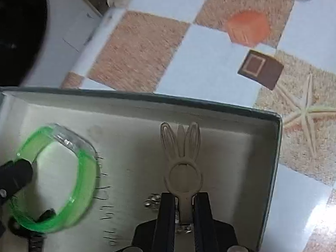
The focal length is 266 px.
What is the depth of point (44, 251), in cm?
16.9
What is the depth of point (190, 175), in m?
0.138
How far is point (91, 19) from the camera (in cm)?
90.9
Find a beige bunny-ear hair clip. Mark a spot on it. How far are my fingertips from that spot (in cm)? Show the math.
Where the fingertips would meet: pixel (183, 208), depth ≈ 12.9 cm
Beige bunny-ear hair clip: pixel (182, 162), depth ≈ 14.0 cm
Forward = object depth − fingertip depth = 14.0 − 12.9 = 1.1 cm
Right of the fingertips ≈ 0.0 cm
Down from the fingertips ≈ -2.2 cm
Distance = √(forward² + right² + down²) = √(1.1² + 0.0² + (-2.2)²) = 2.5 cm
